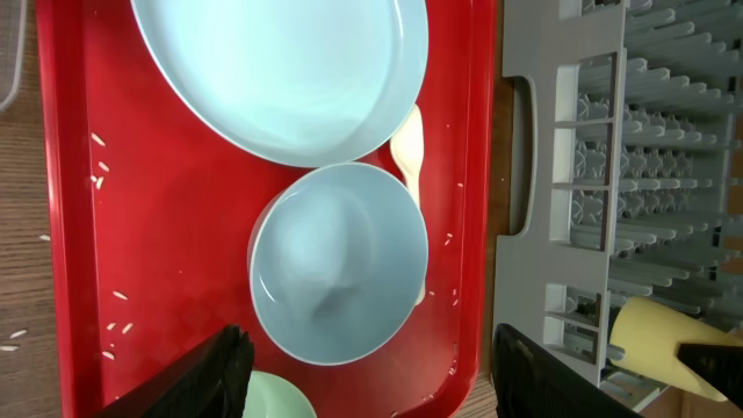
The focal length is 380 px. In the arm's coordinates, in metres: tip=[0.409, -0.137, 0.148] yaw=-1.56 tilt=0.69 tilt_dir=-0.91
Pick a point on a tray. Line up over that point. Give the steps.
Tray: at (151, 232)
Where the gripper would land: (226, 251)
Offset right in the picture ≈ -0.039 m
Offset up in the picture ≈ 0.013 m
Picture right, in the arm's axes = (cos(yaw), sin(yaw)) = (cos(-1.56), sin(-1.56)) = (0.011, -1.000)
Picture up, in the arm's axes = (-sin(yaw), cos(yaw)) = (1.000, 0.011)
Move = offset right × picture right + offset up × picture up = -0.039 × (0.011, -1.000) + 0.013 × (1.000, 0.011) = (0.013, 0.039) m
Goal = tip + move = (0.409, -0.137) + (0.013, 0.039) = (0.422, -0.098) m
Distance to move = √(0.013² + 0.039²) = 0.041 m
Lined up already (within 0.02 m)? 0.041 ≥ 0.02, so no
